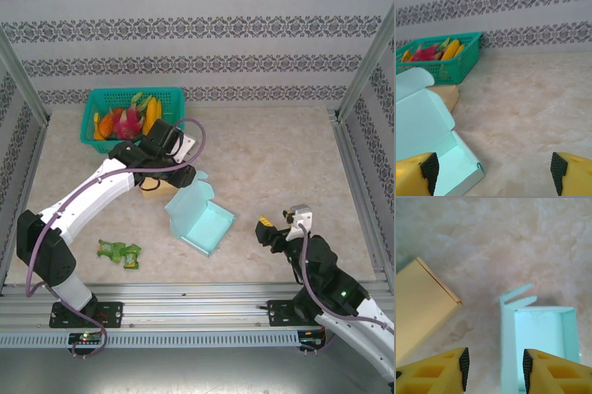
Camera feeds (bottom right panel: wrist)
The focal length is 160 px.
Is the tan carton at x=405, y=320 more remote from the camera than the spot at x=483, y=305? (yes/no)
No

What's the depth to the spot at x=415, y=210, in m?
0.318 m

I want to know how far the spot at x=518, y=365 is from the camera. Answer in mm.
287 mm

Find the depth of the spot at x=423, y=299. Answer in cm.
25.0 cm

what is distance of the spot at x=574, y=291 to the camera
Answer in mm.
323 mm

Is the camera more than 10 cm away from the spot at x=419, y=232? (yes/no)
Yes

